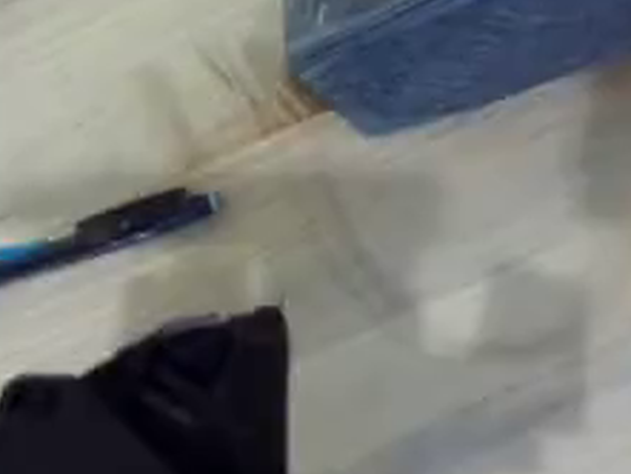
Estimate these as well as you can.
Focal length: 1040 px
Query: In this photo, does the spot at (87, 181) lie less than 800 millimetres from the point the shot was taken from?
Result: yes
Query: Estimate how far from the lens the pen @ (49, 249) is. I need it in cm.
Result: 41.8 centimetres
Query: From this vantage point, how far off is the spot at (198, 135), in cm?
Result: 43.1 centimetres
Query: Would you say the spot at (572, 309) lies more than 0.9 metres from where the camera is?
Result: no
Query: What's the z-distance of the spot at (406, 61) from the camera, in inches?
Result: 15.1 inches
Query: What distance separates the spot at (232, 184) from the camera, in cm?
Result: 43.2 centimetres
